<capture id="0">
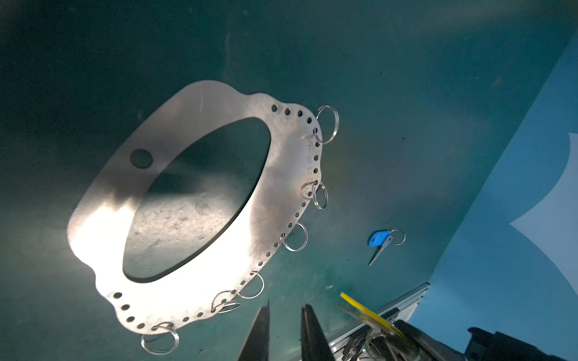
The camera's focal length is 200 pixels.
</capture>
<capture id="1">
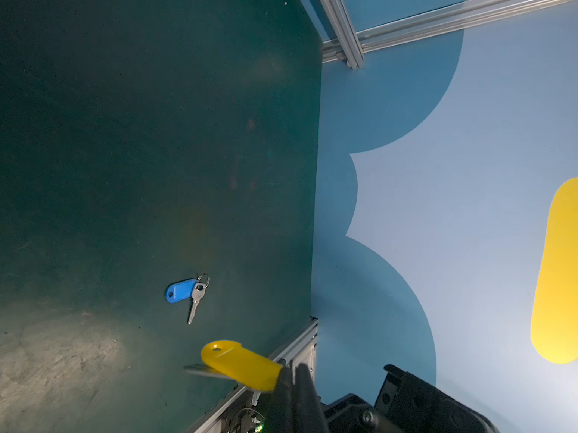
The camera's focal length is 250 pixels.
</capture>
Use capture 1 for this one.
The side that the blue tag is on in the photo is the left.
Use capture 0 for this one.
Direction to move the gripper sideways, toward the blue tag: right.
